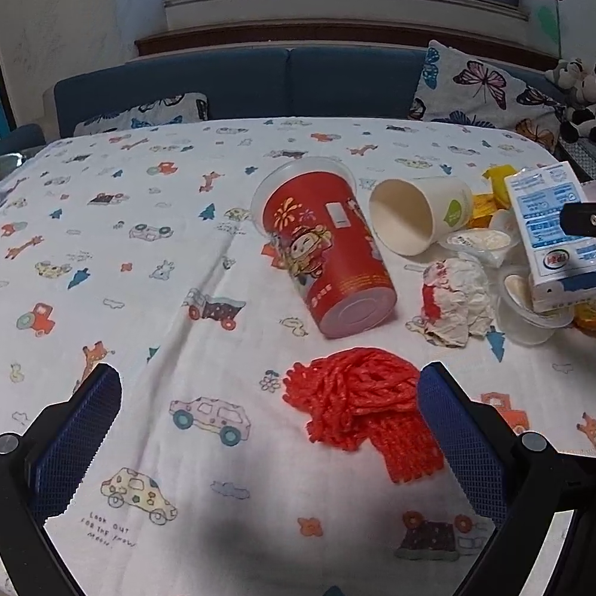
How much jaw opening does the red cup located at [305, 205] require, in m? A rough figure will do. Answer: My estimate is 0.06 m.
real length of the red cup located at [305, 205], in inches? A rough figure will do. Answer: Looks like 5 in.
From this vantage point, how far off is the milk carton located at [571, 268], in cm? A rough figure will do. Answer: The milk carton located at [571, 268] sits about 18 cm away.
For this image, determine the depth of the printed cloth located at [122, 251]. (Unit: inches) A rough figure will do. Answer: I'd say 14 in.
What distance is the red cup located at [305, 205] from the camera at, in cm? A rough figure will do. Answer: 25 cm from the camera.
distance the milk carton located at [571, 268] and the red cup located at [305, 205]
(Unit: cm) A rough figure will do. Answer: They're about 19 cm apart.
